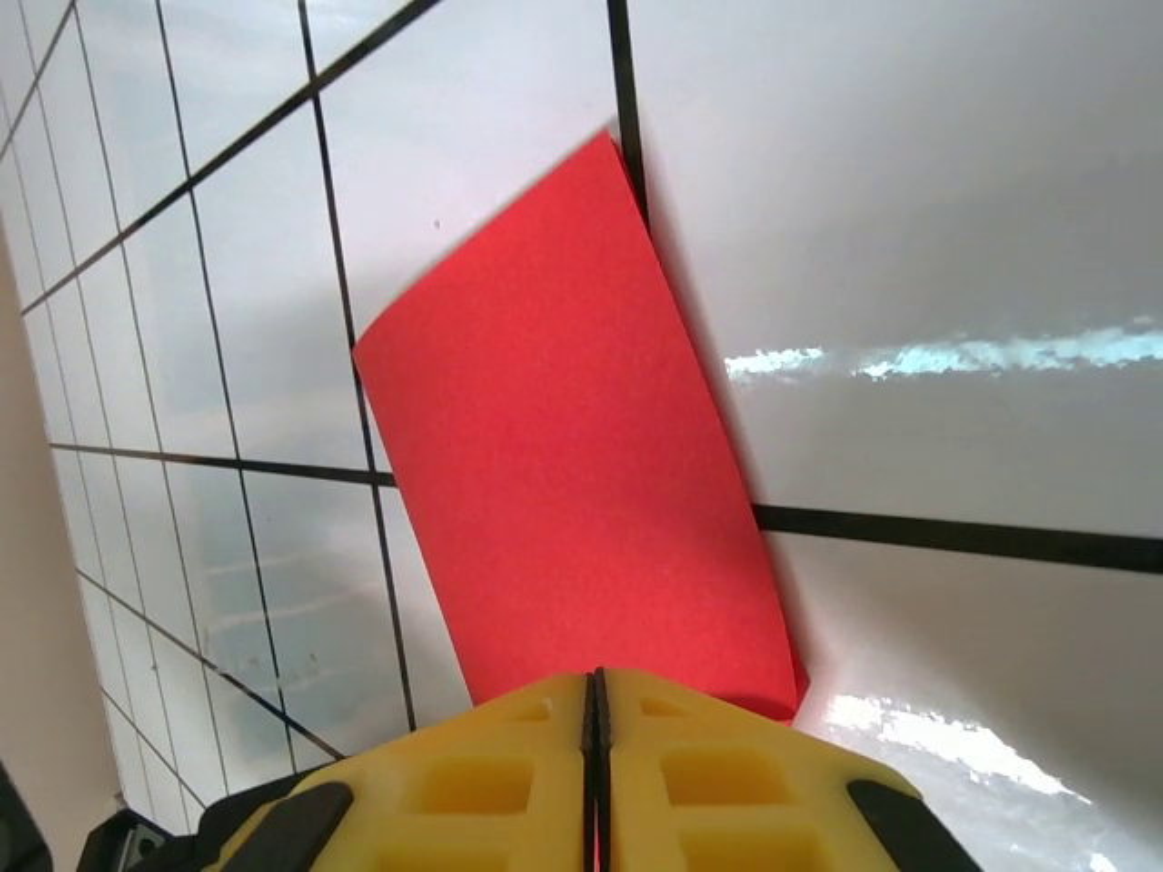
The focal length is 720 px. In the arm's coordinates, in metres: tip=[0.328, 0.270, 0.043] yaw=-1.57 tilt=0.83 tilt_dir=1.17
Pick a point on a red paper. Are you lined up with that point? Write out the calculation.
Red paper: at (567, 471)
Spot straight below the gripper: (733, 633)
Offset right in the image ≈ -0.037 m
Offset up in the image ≈ 0.022 m
Image right, in the arm's axes = (cos(yaw), sin(yaw)) = (cos(-1.57), sin(-1.57)) = (0.001, -1.000)
Image up, in the arm's axes = (-sin(yaw), cos(yaw)) = (1.000, 0.001)
Move = offset right * image right + offset up * image up = -0.037 * (0.001, -1.000) + 0.022 * (1.000, 0.001) = (0.022, 0.037) m
Target = tip + move = (0.328, 0.270) + (0.022, 0.037) = (0.350, 0.307) m
Length of the move = sqrt(0.022^2 + 0.037^2) = 0.043 m
Lined up (within 0.02 m)? 0.043 >= 0.02, so no
